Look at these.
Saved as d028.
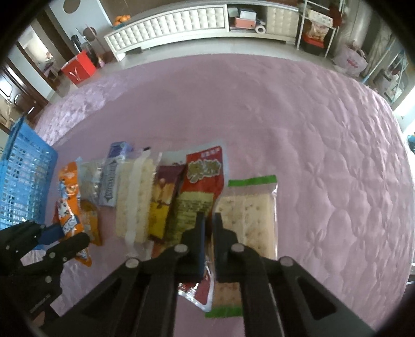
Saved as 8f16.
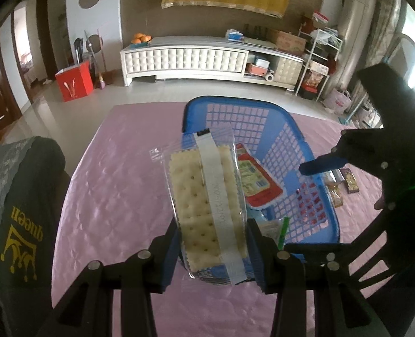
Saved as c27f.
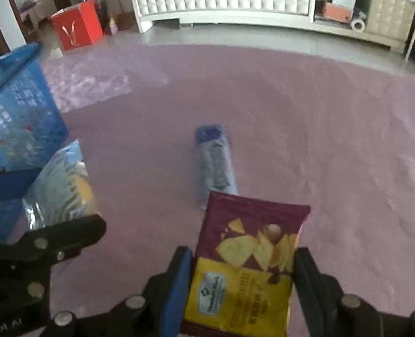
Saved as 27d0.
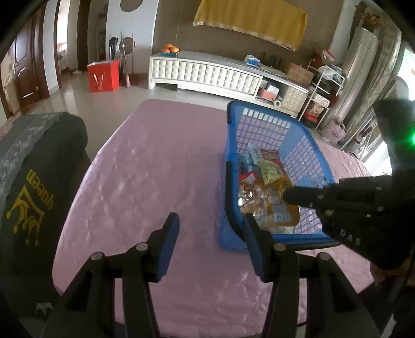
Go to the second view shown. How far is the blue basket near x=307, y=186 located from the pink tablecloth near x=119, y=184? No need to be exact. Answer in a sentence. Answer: The vector from the blue basket near x=307, y=186 to the pink tablecloth near x=119, y=184 has a length of 32 cm.
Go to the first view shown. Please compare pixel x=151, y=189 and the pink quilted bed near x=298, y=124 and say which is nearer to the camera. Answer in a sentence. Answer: For pixel x=151, y=189 versus the pink quilted bed near x=298, y=124, closer to the camera is pixel x=151, y=189.
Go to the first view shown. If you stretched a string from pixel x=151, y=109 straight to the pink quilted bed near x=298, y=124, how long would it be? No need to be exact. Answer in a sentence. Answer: From pixel x=151, y=109 to the pink quilted bed near x=298, y=124 it is 19 cm.
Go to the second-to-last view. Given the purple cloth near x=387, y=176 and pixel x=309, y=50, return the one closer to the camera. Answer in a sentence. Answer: Of the purple cloth near x=387, y=176 and pixel x=309, y=50, nearest the camera position is the purple cloth near x=387, y=176.
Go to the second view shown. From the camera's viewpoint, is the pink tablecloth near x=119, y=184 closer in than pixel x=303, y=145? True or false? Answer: False.
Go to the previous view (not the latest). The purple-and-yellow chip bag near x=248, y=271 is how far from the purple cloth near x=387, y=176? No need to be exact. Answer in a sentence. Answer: Between the purple cloth near x=387, y=176 and the purple-and-yellow chip bag near x=248, y=271, the distance is 18 cm.
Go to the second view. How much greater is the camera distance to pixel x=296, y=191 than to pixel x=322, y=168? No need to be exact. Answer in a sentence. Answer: The distance from the camera to pixel x=296, y=191 exceeds that to pixel x=322, y=168 by 9 cm.
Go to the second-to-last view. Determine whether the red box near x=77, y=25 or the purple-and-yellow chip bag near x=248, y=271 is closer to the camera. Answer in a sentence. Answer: For the red box near x=77, y=25 versus the purple-and-yellow chip bag near x=248, y=271, closer to the camera is the purple-and-yellow chip bag.
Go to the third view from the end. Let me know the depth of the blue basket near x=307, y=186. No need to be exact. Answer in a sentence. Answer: The blue basket near x=307, y=186 appears at a camera distance of 21 cm.
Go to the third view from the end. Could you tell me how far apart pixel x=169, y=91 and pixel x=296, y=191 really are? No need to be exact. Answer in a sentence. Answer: A string stretched from pixel x=169, y=91 to pixel x=296, y=191 would measure 141 cm.
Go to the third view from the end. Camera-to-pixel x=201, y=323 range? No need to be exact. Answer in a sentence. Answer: The z-distance from the camera to pixel x=201, y=323 is 17 cm.
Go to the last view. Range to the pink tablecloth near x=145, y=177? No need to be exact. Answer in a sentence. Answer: The distance from the camera to the pink tablecloth near x=145, y=177 is 28 cm.
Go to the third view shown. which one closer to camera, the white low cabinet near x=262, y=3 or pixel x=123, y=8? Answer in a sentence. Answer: Between the white low cabinet near x=262, y=3 and pixel x=123, y=8, the one more in the foreground is the white low cabinet near x=262, y=3.
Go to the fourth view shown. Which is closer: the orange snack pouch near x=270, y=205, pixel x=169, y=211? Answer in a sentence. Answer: Measured from the camera, the closer of the orange snack pouch near x=270, y=205 and pixel x=169, y=211 is the orange snack pouch near x=270, y=205.
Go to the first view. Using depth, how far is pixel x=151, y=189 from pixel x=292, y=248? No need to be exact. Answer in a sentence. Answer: Going straight from pixel x=151, y=189 to pixel x=292, y=248 covers 14 cm.
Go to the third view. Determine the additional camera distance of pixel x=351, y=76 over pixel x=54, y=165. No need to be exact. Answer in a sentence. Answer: Pixel x=351, y=76 is farther from the camera than pixel x=54, y=165 by 14 cm.
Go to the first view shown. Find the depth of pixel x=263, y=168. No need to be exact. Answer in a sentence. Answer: The estimated depth of pixel x=263, y=168 from the camera is 14 cm.
